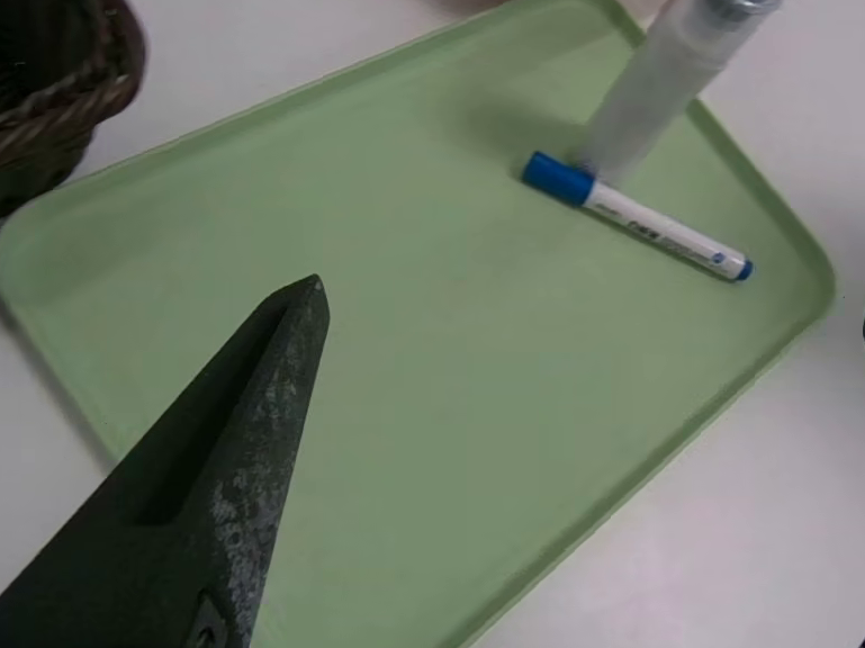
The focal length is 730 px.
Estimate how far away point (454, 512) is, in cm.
33.5
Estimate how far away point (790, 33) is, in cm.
53.2
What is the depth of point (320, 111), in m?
0.385
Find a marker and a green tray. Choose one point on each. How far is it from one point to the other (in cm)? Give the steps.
Marker: at (551, 177), depth ≈ 40.0 cm
Green tray: at (541, 351), depth ≈ 37.6 cm
Offset across the image ≈ 9.5 cm
Depth offset = 40.0 − 37.6 = 2.4 cm
Distance = √(offset across the image² + depth offset²) = √(9.5² + 2.4²) = 9.8 cm
